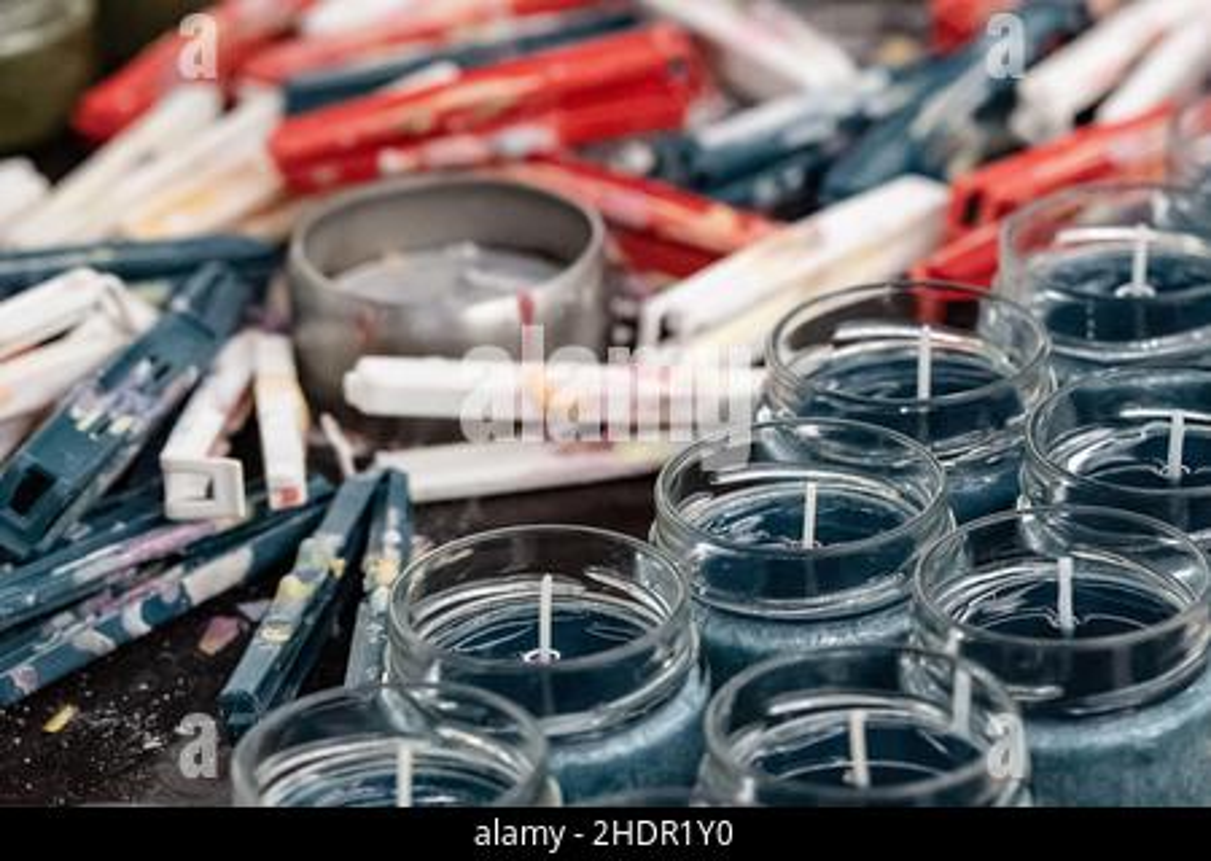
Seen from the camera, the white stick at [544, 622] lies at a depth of 747 millimeters.
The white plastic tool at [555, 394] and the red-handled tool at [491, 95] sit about 130 millimeters from each other.
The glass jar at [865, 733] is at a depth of 710 millimeters.
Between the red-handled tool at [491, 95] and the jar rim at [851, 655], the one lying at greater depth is the red-handled tool.
